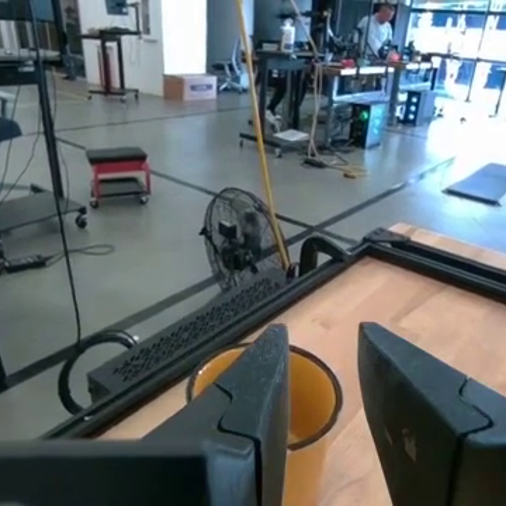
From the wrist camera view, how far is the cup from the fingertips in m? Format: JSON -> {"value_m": 0.268}
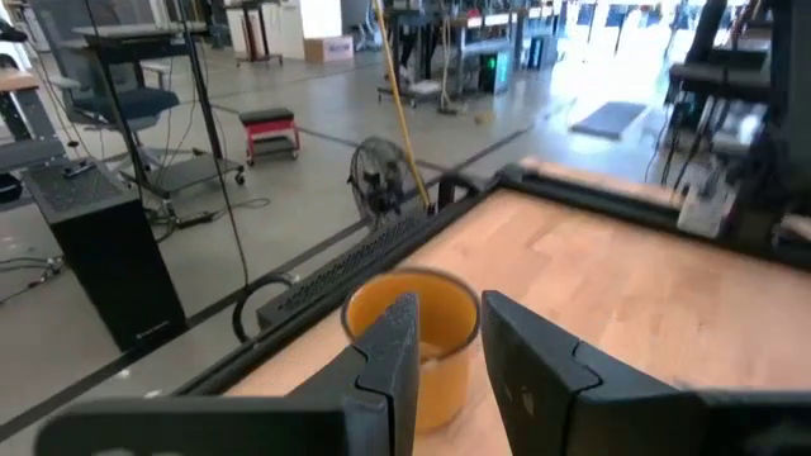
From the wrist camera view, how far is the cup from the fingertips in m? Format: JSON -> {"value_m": 0.263}
